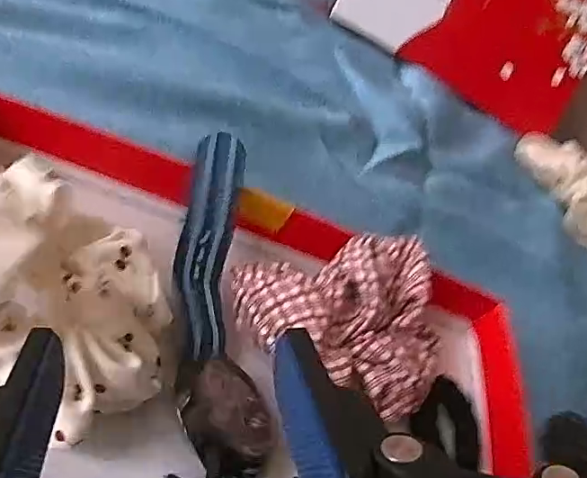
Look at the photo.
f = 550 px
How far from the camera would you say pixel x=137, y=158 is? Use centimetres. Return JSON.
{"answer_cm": 21.0}
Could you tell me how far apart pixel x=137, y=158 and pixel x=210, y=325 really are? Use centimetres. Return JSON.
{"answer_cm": 7.4}
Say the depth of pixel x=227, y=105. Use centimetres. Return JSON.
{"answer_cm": 29.3}
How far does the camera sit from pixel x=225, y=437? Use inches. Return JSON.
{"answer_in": 6.2}
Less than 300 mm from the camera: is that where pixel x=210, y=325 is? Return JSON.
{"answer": true}
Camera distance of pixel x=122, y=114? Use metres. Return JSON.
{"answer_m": 0.253}
